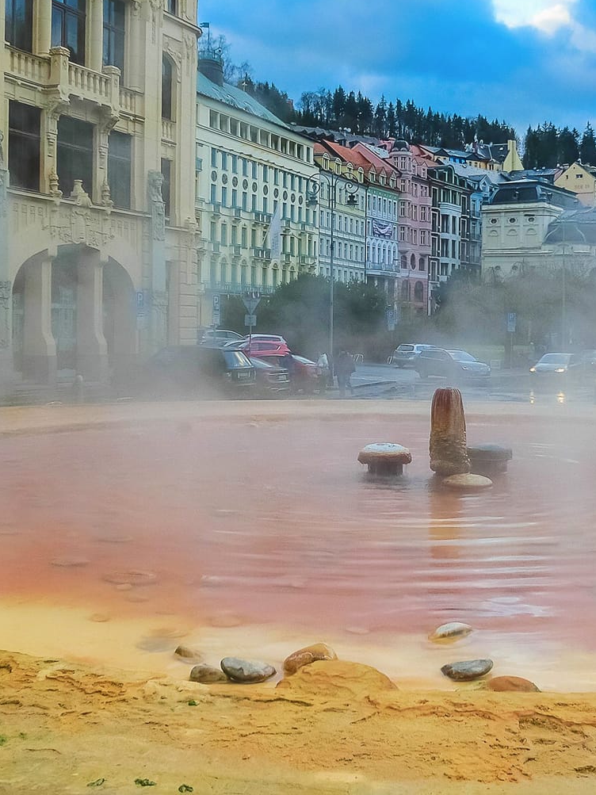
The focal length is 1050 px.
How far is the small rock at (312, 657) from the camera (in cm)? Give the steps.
Opposite edges: (282, 669), (333, 651)
Actual size ~ 24.0 cm
Apparent size = sqrt((333 - 282)**2 + (669 - 651)**2) = 54 px
Distance = focal length * actual size / apparent size = 1050 * 24.0 / 54 = 466.7 cm
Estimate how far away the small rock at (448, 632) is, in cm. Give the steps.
Opposite edges: (429, 637), (471, 626)
Actual size ~ 21.9 cm
Apparent size = sqrt((471 - 429)**2 + (637 - 626)**2) = 43 px
Distance = focal length * actual size / apparent size = 1050 * 21.9 / 43 = 534.8 cm
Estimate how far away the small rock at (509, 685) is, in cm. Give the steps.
Opposite edges: (485, 686), (538, 687)
Actual size ~ 21.3 cm
Apparent size = sqrt((538 - 485)**2 + (687 - 686)**2) = 53 px
Distance = focal length * actual size / apparent size = 1050 * 21.3 / 53 = 422.0 cm
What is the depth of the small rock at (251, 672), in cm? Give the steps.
Opposite edges: (220, 665), (275, 674)
Actual size ~ 23.5 cm
Apparent size = sqrt((275 - 220)**2 + (674 - 665)**2) = 56 px
Distance = focal length * actual size / apparent size = 1050 * 23.5 / 56 = 440.6 cm
